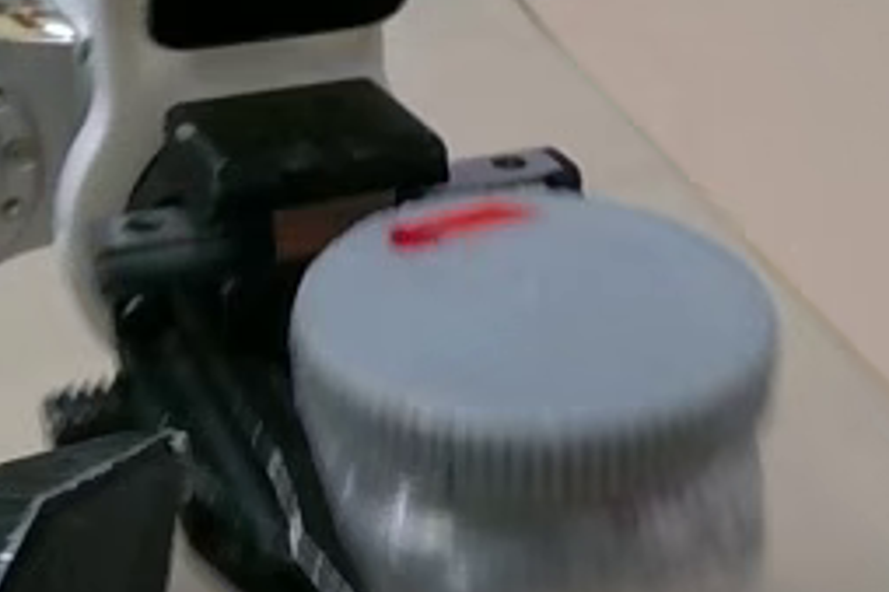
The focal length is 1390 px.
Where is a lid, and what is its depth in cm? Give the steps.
Location: (509, 341)
Endpoints: (292, 345), (775, 345)
Span in the image = 775 - 292 = 483 px
Real span: about 4.8 cm
Depth = focal length * real span / span in the image = 1390 * 4.8 / 483 = 13.8 cm
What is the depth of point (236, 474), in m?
0.168
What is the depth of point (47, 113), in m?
0.262
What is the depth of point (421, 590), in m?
0.132
